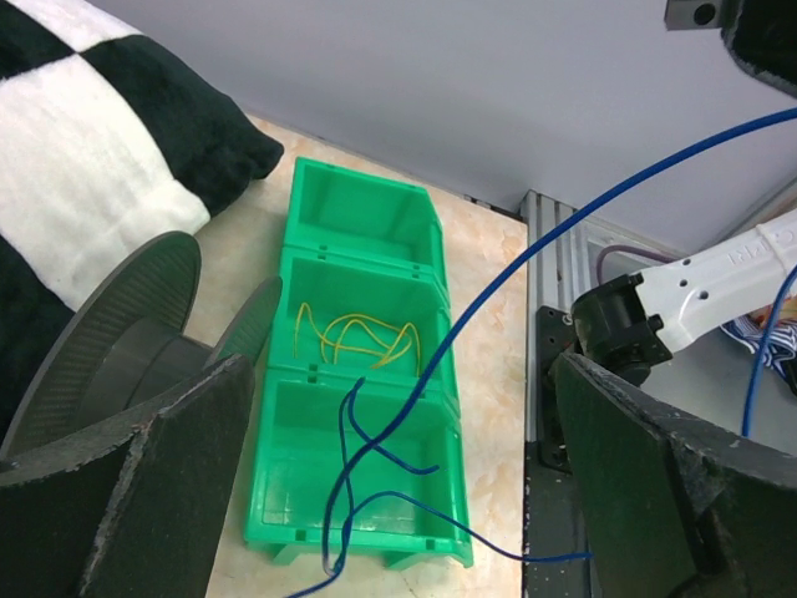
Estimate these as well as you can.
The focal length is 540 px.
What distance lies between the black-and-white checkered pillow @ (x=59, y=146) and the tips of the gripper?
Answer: 32.3 centimetres
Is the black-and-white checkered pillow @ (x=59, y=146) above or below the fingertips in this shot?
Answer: above
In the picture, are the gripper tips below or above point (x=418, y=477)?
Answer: above
